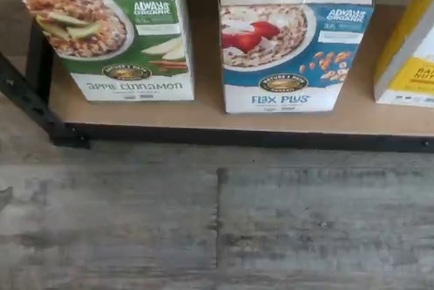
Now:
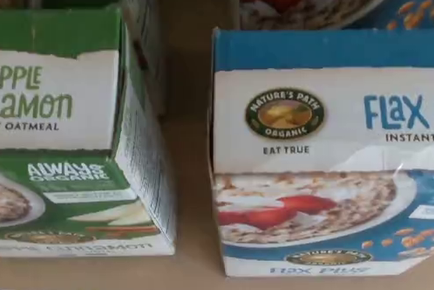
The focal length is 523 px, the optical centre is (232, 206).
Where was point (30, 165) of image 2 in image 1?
[136, 3]
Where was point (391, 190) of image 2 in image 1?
[304, 19]
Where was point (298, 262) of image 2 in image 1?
[267, 89]
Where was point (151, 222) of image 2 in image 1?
[184, 58]
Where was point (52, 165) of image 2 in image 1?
[146, 3]
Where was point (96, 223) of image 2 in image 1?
[156, 56]
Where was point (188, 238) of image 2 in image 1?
[201, 90]
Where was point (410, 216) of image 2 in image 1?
[318, 40]
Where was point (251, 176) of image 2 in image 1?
[238, 7]
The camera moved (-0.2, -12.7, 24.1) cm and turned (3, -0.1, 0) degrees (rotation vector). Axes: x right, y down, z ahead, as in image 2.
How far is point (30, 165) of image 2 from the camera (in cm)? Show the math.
Match in image 1: (136, 3)
Lens distortion: small
Without the rotation = (136, 3) rotated by (-3, 0.1, 0) degrees = (139, 34)
Disparity in y = 34 - 165 = -131 px
Pixels from centre = 34 - 206 = -172 px
Depth = (focal length * move down - pixels from centre * move ahead) / disparity = (523 * (-12.7) - (-172) * 24.1) / (-131) = (-6642.1 - (-4145.2)) / (-131) = -2496.9 / (-131) = 19.1 cm
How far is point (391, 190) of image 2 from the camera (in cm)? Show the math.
Match in image 1: (304, 19)
Lens distortion: small
Without the rotation = (304, 19) rotated by (-3, 0.1, 0) degrees = (304, 49)
Disparity in y = 49 - 190 = -141 px
Pixels from centre = 49 - 206 = -157 px
Depth = (focal length * move down - pixels from centre * move ahead) / disparity = (523 * (-12.7) - (-157) * 24.1) / (-141) = (-6642.1 - (-3783.7)) / (-141) = -2858.4 / (-141) = 20.3 cm
